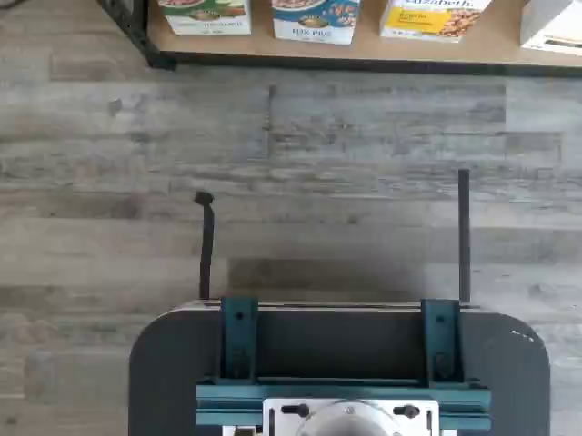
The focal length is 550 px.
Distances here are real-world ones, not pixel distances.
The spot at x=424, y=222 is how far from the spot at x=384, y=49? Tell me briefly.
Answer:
Around 0.306 m, point to point.
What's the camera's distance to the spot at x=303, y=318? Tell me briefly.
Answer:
0.605 m or so.
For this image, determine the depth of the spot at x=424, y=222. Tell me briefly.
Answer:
About 0.983 m from the camera.
